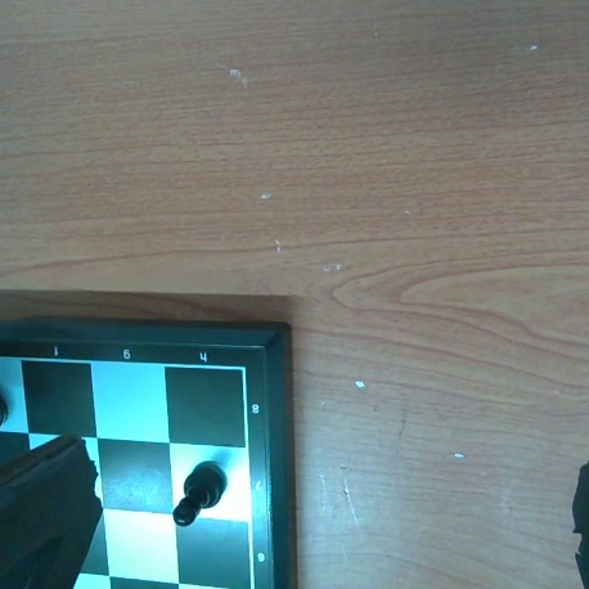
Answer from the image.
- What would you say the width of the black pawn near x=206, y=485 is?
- My estimate is 0.014 metres.
